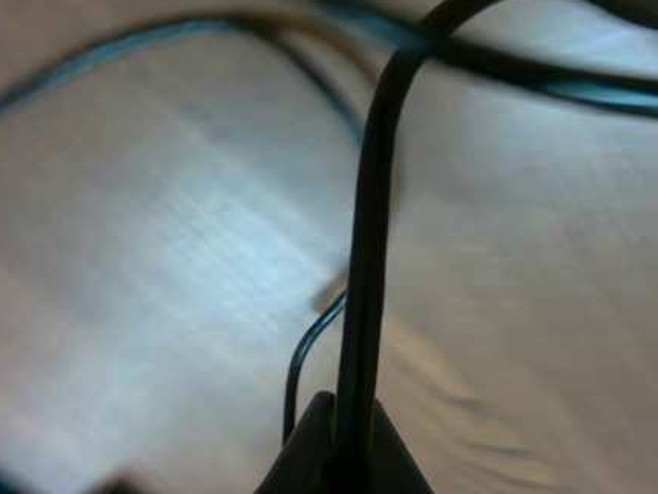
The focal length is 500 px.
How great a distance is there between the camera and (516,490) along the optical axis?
0.784 feet

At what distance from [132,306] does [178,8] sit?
0.126m

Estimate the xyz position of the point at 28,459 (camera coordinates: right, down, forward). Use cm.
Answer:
(-17.5, 12.4, 29.7)

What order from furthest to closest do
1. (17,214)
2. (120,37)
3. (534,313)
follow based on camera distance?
(17,214), (534,313), (120,37)

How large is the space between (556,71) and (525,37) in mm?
14

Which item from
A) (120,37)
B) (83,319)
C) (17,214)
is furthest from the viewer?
(83,319)

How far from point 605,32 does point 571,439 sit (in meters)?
0.170

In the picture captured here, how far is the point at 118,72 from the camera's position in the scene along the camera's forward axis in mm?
172

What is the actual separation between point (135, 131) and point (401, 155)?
0.312 feet

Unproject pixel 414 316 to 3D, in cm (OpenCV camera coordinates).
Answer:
(3.5, 2.8, 19.9)

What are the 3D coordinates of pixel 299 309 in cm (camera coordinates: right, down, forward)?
(-1.2, 2.6, 20.7)

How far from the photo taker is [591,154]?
6.14 inches

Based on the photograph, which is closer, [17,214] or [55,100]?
[55,100]

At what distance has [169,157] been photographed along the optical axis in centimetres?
18.4

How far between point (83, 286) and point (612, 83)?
0.218 meters

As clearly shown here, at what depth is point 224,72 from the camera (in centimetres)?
16.5

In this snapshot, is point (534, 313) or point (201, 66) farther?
point (534, 313)

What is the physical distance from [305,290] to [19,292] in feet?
0.440

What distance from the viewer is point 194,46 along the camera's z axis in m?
0.163

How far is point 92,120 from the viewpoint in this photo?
0.598ft

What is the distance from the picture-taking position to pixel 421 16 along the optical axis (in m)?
0.146

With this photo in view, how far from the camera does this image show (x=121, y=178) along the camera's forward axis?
19.2 cm

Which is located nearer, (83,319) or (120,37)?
(120,37)
